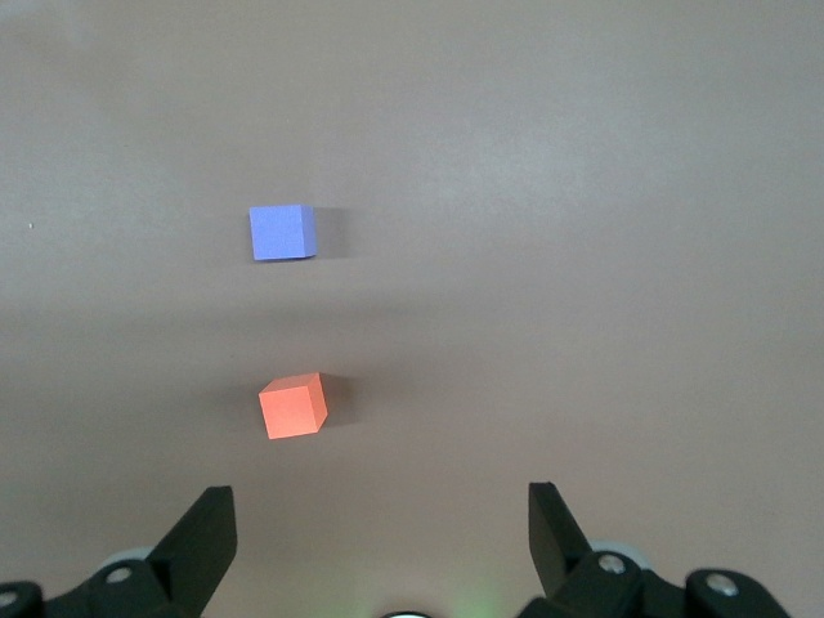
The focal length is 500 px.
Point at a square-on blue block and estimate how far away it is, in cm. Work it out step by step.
Location: (281, 228)
Edge pixels: (252, 233), (315, 230)
Span in pixels = sqrt((315 - 252)^2 + (233 - 230)^2) = 63 px
Physical span: about 7.2 cm
Depth = focal length * physical span / span in pixels = 500 * 7.2 / 63 = 57.1 cm
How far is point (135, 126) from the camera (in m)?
0.609
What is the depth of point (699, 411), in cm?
64.7
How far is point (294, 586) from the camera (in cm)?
71.5
